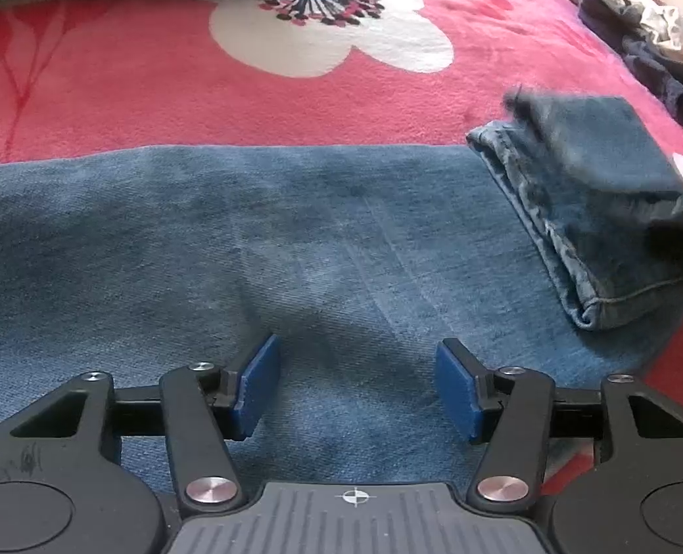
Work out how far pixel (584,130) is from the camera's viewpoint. About 23.7 cm
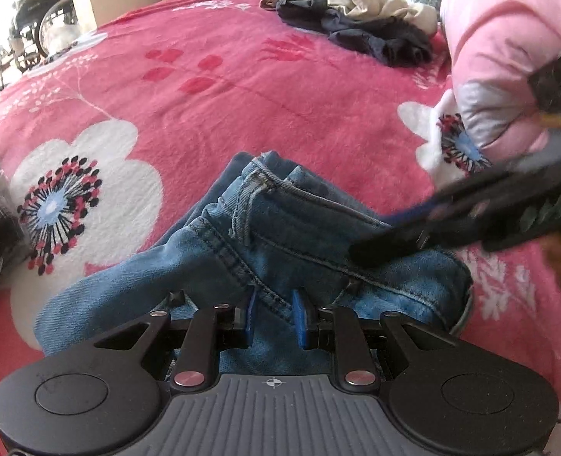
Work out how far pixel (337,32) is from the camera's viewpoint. About 40.5 cm
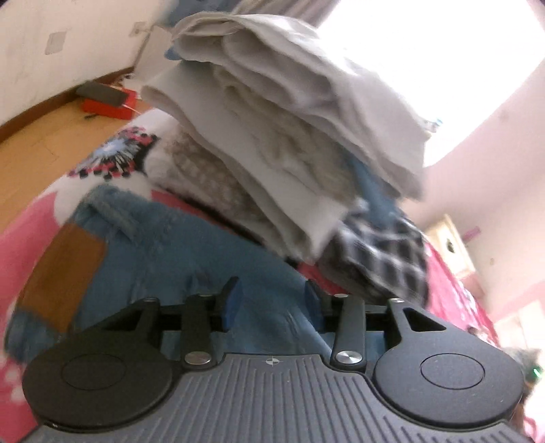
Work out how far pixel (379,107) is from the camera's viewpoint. About 16.2 cm
